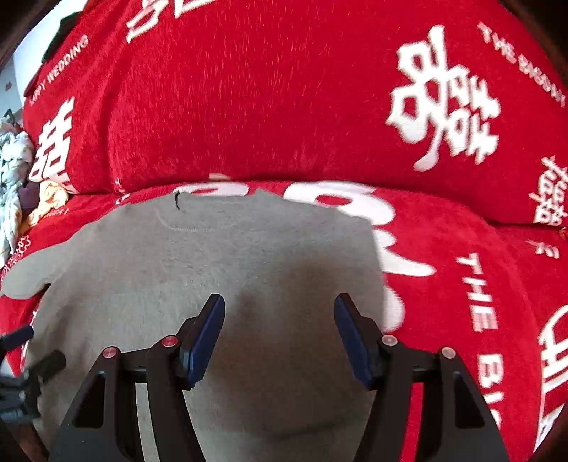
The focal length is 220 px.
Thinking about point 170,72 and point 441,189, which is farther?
point 441,189

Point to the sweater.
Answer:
(479, 302)

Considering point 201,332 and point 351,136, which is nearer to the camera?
point 201,332

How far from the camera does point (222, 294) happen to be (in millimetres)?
171

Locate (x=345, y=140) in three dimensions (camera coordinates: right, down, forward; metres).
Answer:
(0.080, -0.123, 0.234)

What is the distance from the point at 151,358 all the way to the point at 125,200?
1.349 ft

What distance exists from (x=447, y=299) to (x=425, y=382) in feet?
0.429

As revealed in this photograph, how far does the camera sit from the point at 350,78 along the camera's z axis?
0.183 meters

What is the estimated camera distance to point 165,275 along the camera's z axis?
19.1 cm

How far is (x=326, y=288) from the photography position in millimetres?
164

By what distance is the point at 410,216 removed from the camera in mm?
239

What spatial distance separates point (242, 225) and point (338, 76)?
0.202 m

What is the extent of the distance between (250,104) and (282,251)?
0.589ft

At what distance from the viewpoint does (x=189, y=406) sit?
0.348 ft

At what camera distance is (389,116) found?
0.197 meters

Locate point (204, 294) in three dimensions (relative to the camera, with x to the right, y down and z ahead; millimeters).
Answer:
(-62, 43, 172)

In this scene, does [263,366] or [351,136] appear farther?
[351,136]

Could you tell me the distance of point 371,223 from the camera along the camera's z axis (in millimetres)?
211
